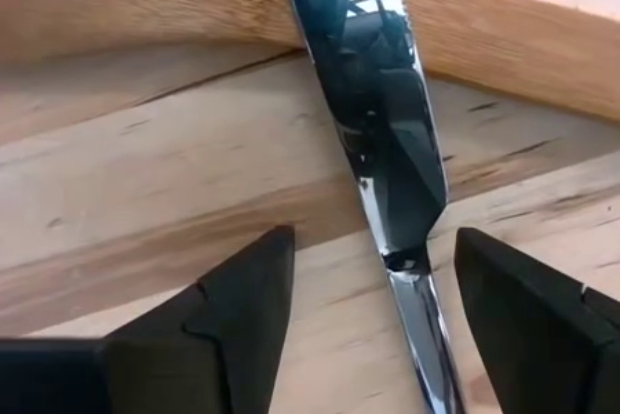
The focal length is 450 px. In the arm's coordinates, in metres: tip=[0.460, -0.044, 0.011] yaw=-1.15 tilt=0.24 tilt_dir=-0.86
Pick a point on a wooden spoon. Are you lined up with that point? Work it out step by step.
Wooden spoon: pixel (549, 51)
Where the gripper would land: (372, 250)
Error right in the picture ≈ 0.039 m
Error up in the picture ≈ 0.047 m
Picture right, in the arm's axes = (cos(yaw), sin(yaw)) = (cos(-1.15), sin(-1.15)) = (0.408, -0.913)
Picture up, in the arm's axes = (-sin(yaw), cos(yaw)) = (0.913, 0.408)
Move = error right · picture right + error up · picture up = 0.039 · (0.408, -0.913) + 0.047 · (0.913, 0.408) = (0.059, -0.016) m
Goal = tip + move = (0.460, -0.044) + (0.059, -0.016) = (0.519, -0.060) m
Distance to move = √(0.059² + (-0.016)²) = 0.061 m
Lined up (within 0.02 m)? 0.061 ≥ 0.02, so no
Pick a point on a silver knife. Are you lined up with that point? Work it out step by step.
Silver knife: pixel (368, 127)
Where the gripper would land: (372, 250)
Error right in the picture ≈ -0.005 m
Error up in the picture ≈ 0.033 m
Picture right, in the arm's axes = (cos(yaw), sin(yaw)) = (cos(-1.15), sin(-1.15)) = (0.408, -0.913)
Picture up, in the arm's axes = (-sin(yaw), cos(yaw)) = (0.913, 0.408)
Move = error right · picture right + error up · picture up = -0.005 · (0.408, -0.913) + 0.033 · (0.913, 0.408) = (0.028, 0.018) m
Goal = tip + move = (0.460, -0.044) + (0.028, 0.018) = (0.488, -0.026) m
Distance to move = √(0.028² + 0.018²) = 0.033 m
Lined up (within 0.02 m)? 0.033 ≥ 0.02, so no
